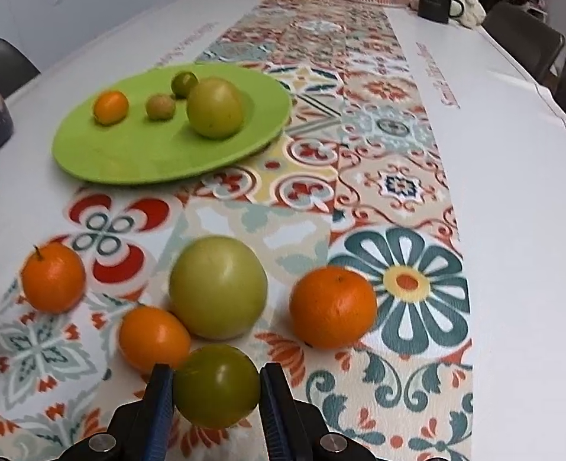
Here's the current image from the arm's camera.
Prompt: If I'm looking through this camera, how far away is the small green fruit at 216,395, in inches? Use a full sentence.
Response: The camera is separated from the small green fruit at 216,395 by 4.1 in.

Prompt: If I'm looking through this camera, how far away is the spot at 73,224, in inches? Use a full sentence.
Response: The camera is separated from the spot at 73,224 by 9.1 in.

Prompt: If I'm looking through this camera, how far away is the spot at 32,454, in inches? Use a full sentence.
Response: The camera is separated from the spot at 32,454 by 4.8 in.

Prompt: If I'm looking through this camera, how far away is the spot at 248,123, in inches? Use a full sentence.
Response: The camera is separated from the spot at 248,123 by 11.8 in.

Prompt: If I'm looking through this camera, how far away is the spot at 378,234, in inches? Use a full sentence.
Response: The camera is separated from the spot at 378,234 by 9.1 in.

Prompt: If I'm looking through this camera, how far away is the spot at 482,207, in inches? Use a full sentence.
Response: The camera is separated from the spot at 482,207 by 10.2 in.

